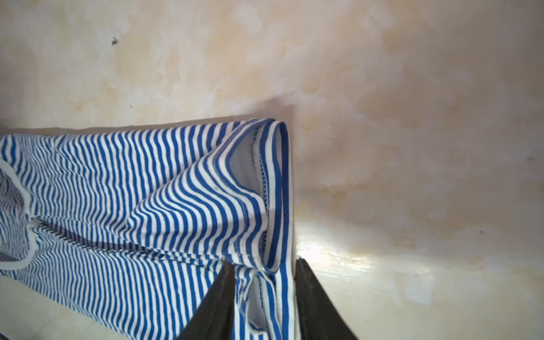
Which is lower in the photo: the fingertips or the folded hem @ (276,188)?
the fingertips
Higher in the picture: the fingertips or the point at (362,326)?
the fingertips
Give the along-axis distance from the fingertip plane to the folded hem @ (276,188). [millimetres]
42 mm
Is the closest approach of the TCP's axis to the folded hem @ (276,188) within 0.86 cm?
no
